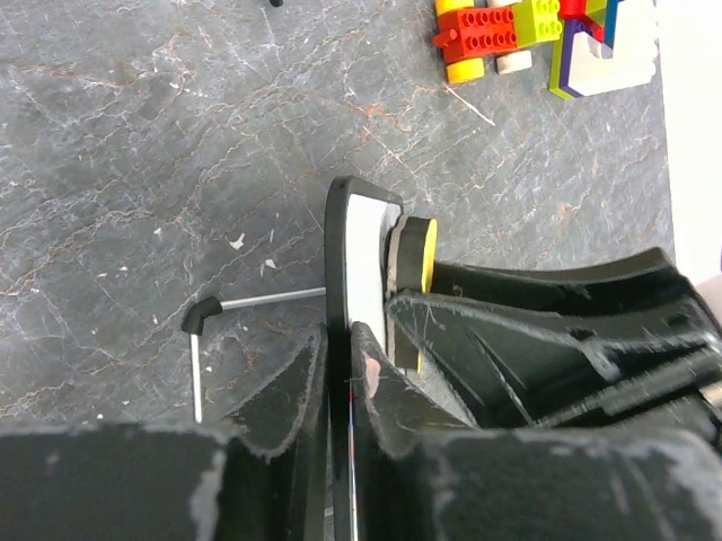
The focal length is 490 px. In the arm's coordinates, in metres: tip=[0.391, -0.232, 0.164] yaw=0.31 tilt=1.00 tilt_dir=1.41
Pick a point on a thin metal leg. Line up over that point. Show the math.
Thin metal leg: at (193, 337)
Going straight down, the gripper lands at: (186, 298)
Gap right in the image ~ 0.004 m
Gap up in the image ~ -0.023 m
Image right, in the arm's axes = (cos(yaw), sin(yaw)) = (cos(0.31), sin(0.31)) = (0.952, 0.305)
Image up, in the arm's axes = (-sin(yaw), cos(yaw)) = (-0.305, 0.952)
Move = gap right * image right + gap up * image up = 0.004 * (0.952, 0.305) + (-0.023) * (-0.305, 0.952) = (0.011, -0.021) m
Target = tip + move = (0.391, -0.232) + (0.011, -0.021) = (0.402, -0.253) m
Distance to move = sqrt(0.011**2 + (-0.021)**2) = 0.024 m
Lined up already (within 0.02 m)? 0.024 >= 0.02, so no
